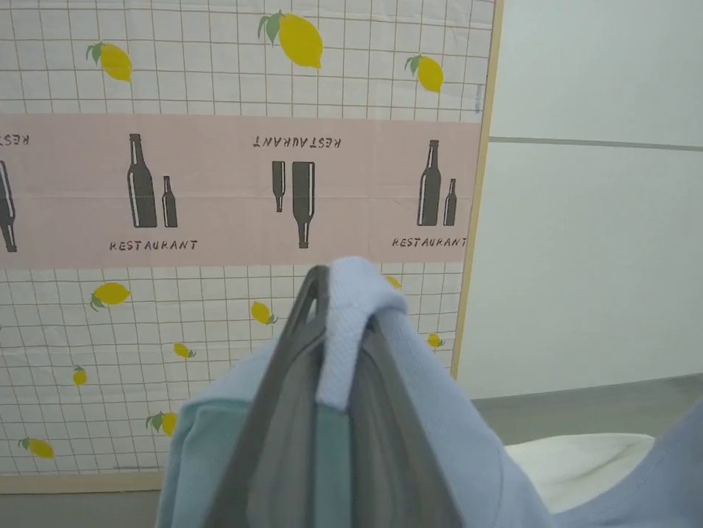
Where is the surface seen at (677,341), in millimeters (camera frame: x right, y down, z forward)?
(1151, 273, 1329)

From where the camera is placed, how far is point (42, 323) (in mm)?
688

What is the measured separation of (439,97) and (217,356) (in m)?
0.733

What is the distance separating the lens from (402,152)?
741 millimetres

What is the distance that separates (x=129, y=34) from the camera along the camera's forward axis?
56.5cm

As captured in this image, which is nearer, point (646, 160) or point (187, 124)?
point (187, 124)

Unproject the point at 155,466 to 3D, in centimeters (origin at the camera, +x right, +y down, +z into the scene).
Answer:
(-49.1, 51.1, 85.6)

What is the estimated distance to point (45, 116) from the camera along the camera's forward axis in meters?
0.573

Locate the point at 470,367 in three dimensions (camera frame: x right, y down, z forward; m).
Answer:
(0.371, 0.325, 1.170)

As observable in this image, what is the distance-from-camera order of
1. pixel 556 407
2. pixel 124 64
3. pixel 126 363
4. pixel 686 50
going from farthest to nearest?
pixel 556 407 → pixel 686 50 → pixel 126 363 → pixel 124 64

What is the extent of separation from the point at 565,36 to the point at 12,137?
1.262 m

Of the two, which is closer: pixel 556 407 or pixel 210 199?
pixel 210 199

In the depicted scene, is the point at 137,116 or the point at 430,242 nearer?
the point at 137,116

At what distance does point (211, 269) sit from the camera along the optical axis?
0.731 metres

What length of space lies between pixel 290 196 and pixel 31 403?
2.503 ft

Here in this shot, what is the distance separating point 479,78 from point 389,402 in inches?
32.12

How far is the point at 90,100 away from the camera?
1.912 feet

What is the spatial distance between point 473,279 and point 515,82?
1.748 feet

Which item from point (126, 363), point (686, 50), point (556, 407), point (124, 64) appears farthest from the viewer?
point (556, 407)

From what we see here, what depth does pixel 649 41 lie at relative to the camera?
96.4 cm

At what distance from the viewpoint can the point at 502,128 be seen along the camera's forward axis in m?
0.951

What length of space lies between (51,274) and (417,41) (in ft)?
2.837

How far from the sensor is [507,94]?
927 mm
